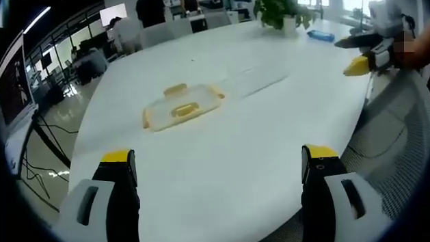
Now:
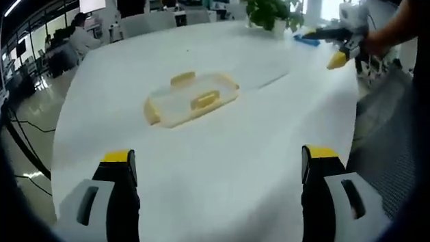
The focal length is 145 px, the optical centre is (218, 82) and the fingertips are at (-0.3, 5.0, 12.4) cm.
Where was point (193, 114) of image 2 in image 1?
[176, 120]
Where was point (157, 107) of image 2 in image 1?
[149, 115]
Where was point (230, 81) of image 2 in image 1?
[214, 91]
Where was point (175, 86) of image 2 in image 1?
[168, 97]
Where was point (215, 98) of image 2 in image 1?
[194, 108]
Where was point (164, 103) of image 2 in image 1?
[156, 111]
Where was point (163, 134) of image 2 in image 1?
[151, 137]
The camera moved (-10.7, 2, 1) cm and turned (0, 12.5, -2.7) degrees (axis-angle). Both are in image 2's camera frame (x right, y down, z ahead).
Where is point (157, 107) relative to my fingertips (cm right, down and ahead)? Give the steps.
Match in image 1: (149, 115)
Lens distortion: too large to triangulate
Depth by eye ≈ 26.5 cm
Right of the camera ≈ -12.0 cm
Down from the camera ≈ 4.9 cm
Offset = (right, down, depth) - fingertips = (-12.0, 4.9, 26.5) - (-0.3, 5.0, 12.4) = (-11.7, -0.1, 14.1) cm
Between the fingers? no
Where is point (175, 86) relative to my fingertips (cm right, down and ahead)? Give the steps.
Match in image 1: (168, 97)
Lens distortion: small
With the camera's turn undone = (168, 97) rotated by (0, -12.5, 2.7) degrees = (128, 95)
Parallax in x = 128 - 175 = -47 px
Pixels from centre = 128 - 218 = -90 px
Depth = (focal length · move right - pixels from centre · move ahead) / parallax = (145 · (-10.7) - (-90) · 1) / (-47) = (-1551.5 - (-90)) / (-47) = -1461.5 / (-47) = 31.1 cm
Right of the camera ≈ -9.6 cm
Down from the camera ≈ 0.9 cm
Offset = (right, down, depth) - fingertips = (-9.6, 0.9, 31.1) - (-0.3, 5.0, 12.4) = (-9.3, -4.1, 18.7) cm
Between the fingers? no
